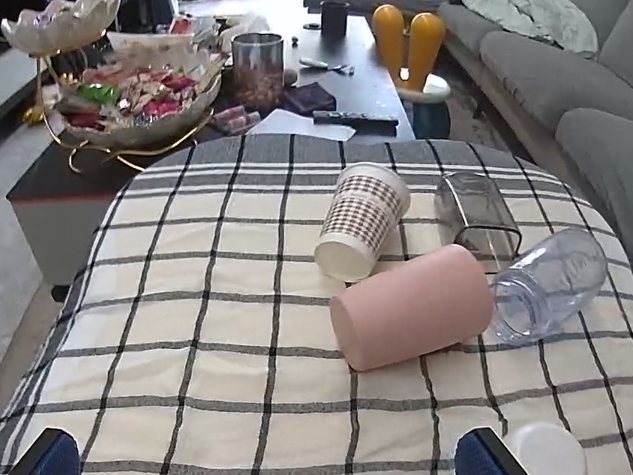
If this photo were rotated 180 degrees, would the pink cup at x=432, y=302 end up left of centre?
Answer:
Yes.
If you swept your eyes up from the bottom edge of the picture, which of the pink cup at x=432, y=302 or the white cup at x=370, y=200 would you come to first?
Answer:
The pink cup.
